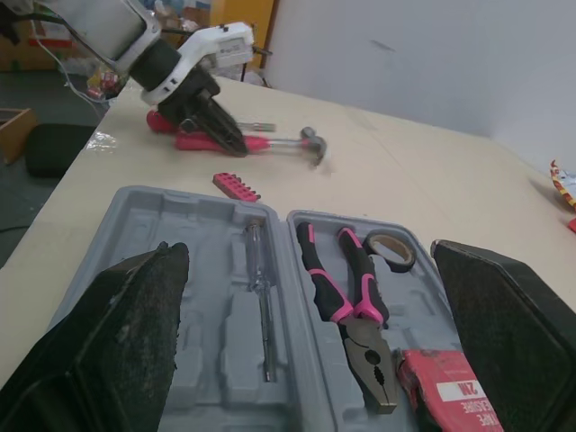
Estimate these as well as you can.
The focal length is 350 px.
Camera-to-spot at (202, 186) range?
0.324 meters

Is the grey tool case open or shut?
Open

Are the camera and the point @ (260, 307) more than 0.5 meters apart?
No

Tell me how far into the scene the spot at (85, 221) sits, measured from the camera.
0.246 meters

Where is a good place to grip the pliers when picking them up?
By the black and pink handles

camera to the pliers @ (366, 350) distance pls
0.202 meters

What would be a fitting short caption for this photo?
Robot arm over a table of tools

